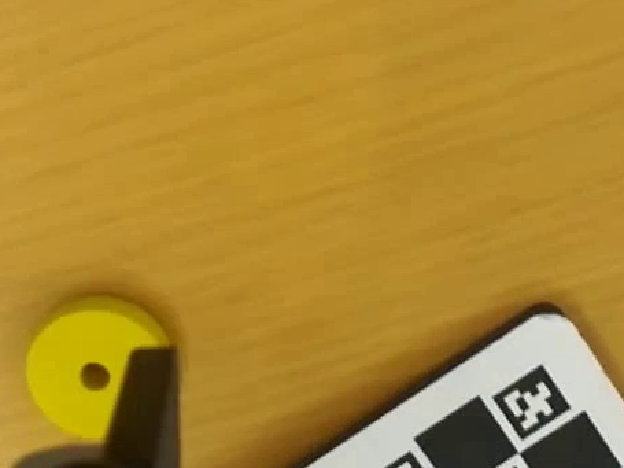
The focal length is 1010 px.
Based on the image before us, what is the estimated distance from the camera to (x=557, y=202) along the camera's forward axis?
25.3 centimetres

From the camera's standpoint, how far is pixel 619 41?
0.798ft

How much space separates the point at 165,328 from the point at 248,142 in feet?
0.175

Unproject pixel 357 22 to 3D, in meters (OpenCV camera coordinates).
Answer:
(0.010, -0.050, 0.239)

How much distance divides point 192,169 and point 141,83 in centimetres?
2.4

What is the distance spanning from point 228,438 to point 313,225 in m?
0.062

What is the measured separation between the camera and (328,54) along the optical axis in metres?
0.240

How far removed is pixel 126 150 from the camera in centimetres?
24.4

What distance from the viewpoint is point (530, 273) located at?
258 millimetres

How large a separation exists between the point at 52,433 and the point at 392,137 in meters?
0.118

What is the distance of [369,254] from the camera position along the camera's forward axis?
254 mm

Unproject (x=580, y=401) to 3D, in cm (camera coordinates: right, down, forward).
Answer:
(6.8, 4.3, 26.0)

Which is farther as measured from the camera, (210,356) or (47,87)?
(210,356)

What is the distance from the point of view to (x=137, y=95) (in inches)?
9.46

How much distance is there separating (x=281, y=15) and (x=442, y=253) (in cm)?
7.1

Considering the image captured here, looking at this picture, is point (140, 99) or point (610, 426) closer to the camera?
point (140, 99)

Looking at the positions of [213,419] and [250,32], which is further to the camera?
[213,419]

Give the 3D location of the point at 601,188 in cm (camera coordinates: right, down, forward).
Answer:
(7.1, -1.1, 25.3)

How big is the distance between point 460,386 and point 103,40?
0.401ft

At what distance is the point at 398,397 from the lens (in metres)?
0.259

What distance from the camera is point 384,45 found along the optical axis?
24.1cm
